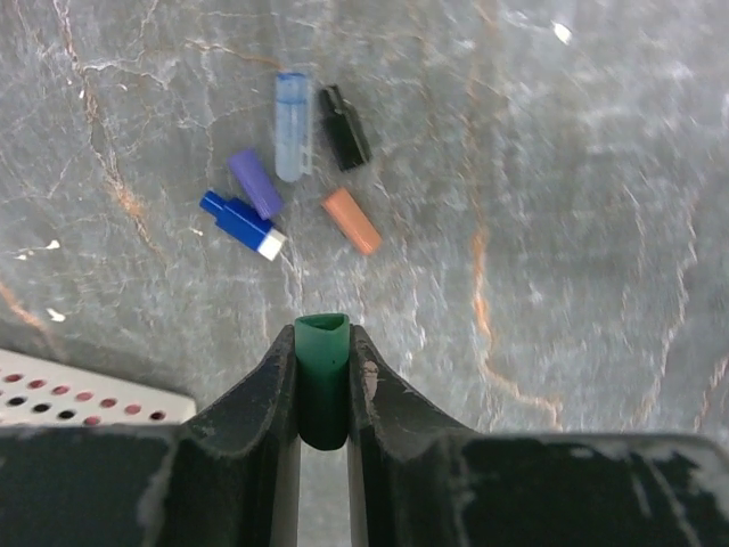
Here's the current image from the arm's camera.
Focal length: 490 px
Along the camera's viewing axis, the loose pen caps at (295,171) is 0.21 meters out.
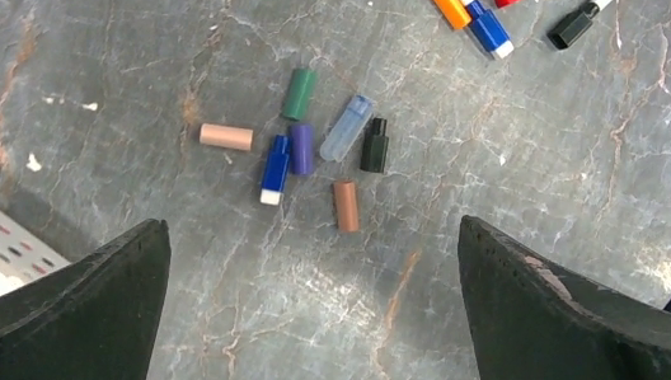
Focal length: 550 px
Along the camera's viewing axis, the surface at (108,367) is 0.10 meters out.
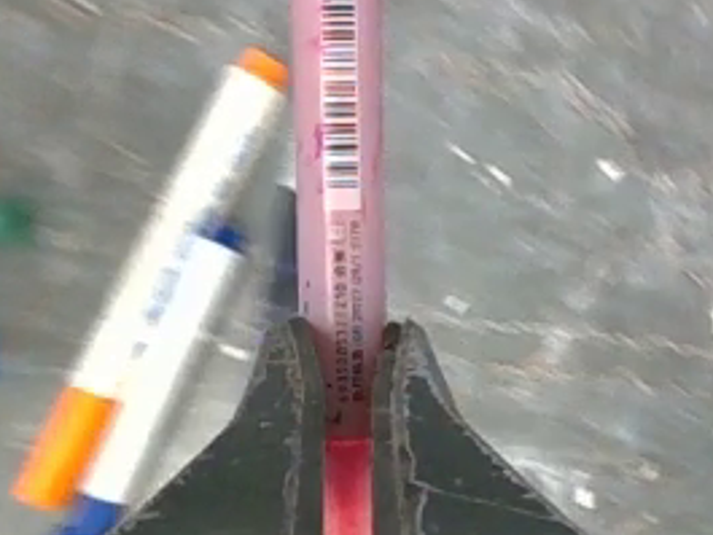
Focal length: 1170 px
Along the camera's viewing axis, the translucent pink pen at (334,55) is 0.14 meters out.
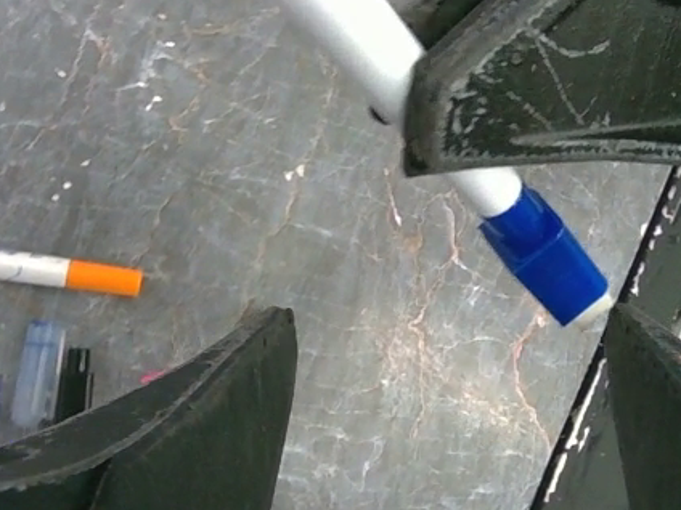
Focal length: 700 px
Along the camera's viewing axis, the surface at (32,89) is 0.35 meters out.
